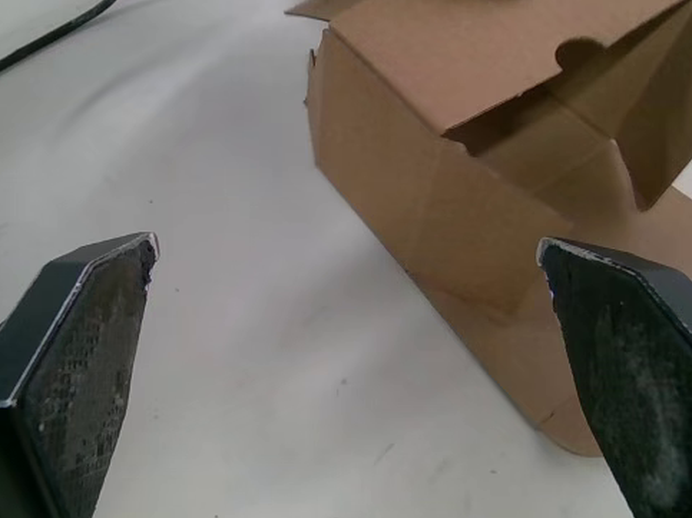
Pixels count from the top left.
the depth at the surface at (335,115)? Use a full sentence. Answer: The distance from the camera to the surface at (335,115) is 19.7 cm.
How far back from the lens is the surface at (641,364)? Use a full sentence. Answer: The range from the camera to the surface at (641,364) is 7.5 cm.
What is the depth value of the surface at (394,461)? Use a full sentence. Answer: By my estimate, the surface at (394,461) is 18.7 cm from the camera.
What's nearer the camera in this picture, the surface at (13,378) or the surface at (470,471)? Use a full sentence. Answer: Checking the surface at (13,378) against the surface at (470,471), the one with less depth is the surface at (13,378).
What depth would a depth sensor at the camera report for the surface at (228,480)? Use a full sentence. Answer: The distance from the camera to the surface at (228,480) is 18.7 cm.
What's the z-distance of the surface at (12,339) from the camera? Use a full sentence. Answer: From where the picture was taken, the surface at (12,339) is about 6.2 cm away.
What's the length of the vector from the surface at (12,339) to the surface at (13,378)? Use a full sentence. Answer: The surface at (13,378) lies at a distance from the surface at (12,339) of about 0.7 cm.
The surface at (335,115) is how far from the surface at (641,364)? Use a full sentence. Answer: The segment joining the surface at (641,364) and the surface at (335,115) has a length of 14.4 cm.
